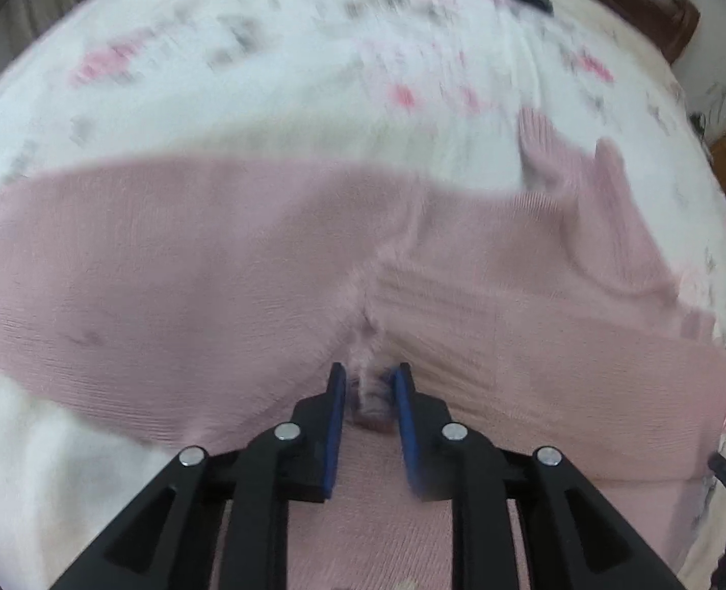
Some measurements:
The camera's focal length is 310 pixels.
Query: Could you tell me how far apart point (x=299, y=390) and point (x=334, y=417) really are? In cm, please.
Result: 5 cm
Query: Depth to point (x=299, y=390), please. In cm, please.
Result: 13 cm
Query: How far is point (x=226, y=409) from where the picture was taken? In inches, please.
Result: 5 in
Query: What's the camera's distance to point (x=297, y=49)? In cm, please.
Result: 20 cm
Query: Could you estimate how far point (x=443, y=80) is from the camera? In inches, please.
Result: 9 in
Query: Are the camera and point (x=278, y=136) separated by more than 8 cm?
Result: yes
